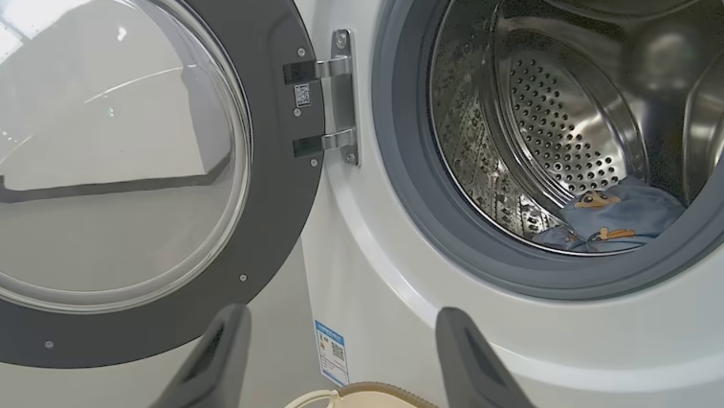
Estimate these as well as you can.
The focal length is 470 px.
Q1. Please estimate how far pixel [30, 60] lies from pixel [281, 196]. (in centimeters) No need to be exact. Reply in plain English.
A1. Pixel [281, 196] lies at a distance from pixel [30, 60] of about 24 cm.

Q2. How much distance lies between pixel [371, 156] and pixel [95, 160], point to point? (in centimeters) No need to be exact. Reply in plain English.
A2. A straight line from pixel [371, 156] to pixel [95, 160] would be 26 cm long.

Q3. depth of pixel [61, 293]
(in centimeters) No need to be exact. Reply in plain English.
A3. Pixel [61, 293] appears at a camera distance of 40 cm.

